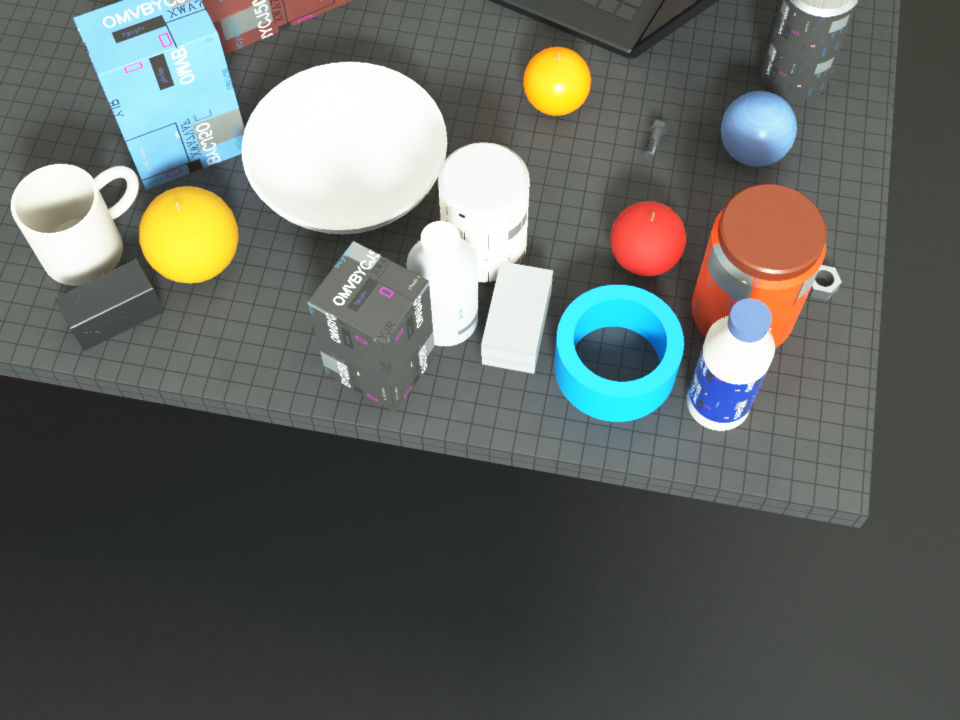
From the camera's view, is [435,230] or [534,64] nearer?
[435,230]

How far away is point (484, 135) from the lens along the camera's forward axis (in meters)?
1.19

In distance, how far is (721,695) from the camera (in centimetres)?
186.2

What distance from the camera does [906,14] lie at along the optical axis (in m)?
2.43

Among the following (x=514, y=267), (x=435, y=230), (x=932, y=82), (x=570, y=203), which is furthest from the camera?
(x=932, y=82)

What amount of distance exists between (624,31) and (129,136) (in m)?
0.47

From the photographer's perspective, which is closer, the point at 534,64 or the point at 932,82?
the point at 534,64

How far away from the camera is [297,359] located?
1.08 meters

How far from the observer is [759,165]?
114.6 centimetres

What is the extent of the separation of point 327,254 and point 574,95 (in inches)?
10.46

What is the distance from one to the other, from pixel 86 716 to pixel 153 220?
105.6 cm

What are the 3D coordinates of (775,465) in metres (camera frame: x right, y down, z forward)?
(0.240, 0.086, 1.039)

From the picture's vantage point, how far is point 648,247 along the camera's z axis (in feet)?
3.52

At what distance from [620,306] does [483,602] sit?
960mm

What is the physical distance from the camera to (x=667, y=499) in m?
2.00

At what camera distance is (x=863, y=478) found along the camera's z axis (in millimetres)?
1033

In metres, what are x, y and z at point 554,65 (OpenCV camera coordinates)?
(0.067, -0.265, 1.152)
